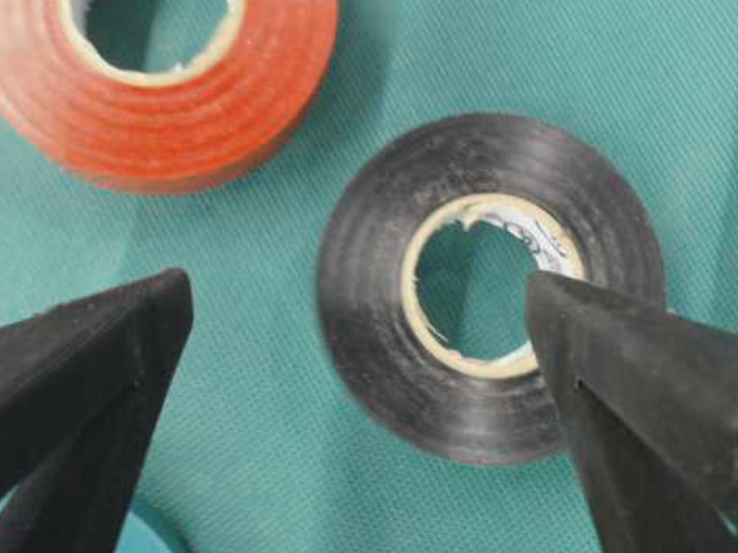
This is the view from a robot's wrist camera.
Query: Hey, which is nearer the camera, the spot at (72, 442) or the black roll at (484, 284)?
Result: The spot at (72, 442).
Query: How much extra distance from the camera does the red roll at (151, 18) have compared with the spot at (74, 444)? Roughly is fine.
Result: 89 millimetres.
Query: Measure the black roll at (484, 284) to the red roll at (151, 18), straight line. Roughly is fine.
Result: 91 millimetres.
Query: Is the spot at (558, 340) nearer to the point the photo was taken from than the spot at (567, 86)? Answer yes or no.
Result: Yes.
